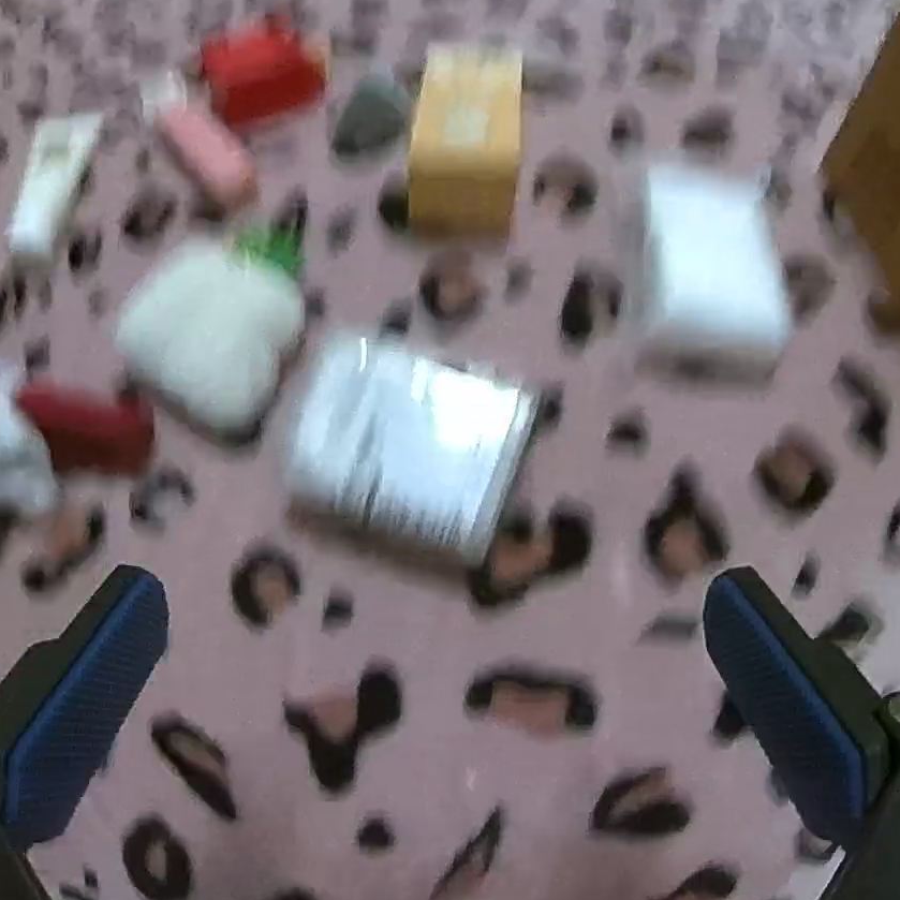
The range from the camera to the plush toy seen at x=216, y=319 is 242 mm.
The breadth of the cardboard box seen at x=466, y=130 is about 45 mm.
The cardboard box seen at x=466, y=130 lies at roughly 260 mm from the camera.
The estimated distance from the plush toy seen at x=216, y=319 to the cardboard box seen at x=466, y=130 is 126 mm.
